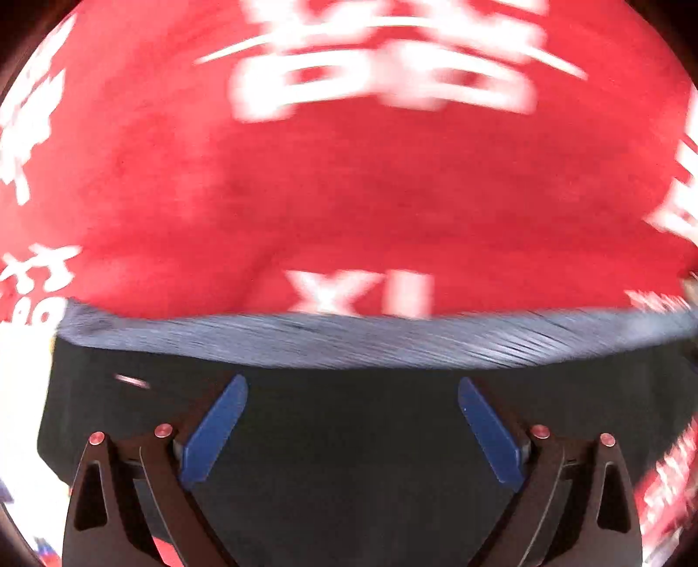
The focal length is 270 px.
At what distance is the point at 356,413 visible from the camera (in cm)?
15.8

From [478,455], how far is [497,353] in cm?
7.0

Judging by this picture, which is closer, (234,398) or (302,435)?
(234,398)

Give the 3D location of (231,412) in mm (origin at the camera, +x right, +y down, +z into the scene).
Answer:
(-47, 46, 92)

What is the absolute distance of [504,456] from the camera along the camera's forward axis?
0.063 meters

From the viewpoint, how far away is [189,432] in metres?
0.065

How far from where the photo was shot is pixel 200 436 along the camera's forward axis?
66 millimetres

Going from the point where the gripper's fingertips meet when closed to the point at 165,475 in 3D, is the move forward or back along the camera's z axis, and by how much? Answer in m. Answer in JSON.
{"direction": "back", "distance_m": 0.085}

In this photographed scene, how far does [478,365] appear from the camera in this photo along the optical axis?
16.2 cm

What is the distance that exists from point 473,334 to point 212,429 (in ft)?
0.518

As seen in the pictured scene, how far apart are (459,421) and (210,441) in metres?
0.145

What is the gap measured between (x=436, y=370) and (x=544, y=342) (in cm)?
8.8

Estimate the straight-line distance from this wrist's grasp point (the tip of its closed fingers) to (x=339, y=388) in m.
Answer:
0.043

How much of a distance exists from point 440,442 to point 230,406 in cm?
12.6

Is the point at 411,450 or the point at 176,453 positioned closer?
the point at 176,453

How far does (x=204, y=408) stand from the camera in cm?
7.8

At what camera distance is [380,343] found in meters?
0.171

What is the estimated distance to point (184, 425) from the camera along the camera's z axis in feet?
0.222

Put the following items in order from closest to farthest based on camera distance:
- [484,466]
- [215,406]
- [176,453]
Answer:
[176,453]
[215,406]
[484,466]

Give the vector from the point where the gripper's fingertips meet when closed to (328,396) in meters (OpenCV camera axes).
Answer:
(-0.014, 0.029, 0.034)

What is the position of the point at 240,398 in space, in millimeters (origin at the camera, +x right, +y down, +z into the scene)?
(-46, 43, 102)

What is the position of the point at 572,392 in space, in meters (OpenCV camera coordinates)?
(0.167, 0.072, 0.141)

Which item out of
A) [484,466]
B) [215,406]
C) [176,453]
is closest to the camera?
[176,453]

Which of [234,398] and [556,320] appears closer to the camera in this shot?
[234,398]

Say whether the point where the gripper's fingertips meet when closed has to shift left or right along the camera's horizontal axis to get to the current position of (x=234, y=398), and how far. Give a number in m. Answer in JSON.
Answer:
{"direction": "left", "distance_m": 0.047}

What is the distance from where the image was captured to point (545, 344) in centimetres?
15.8
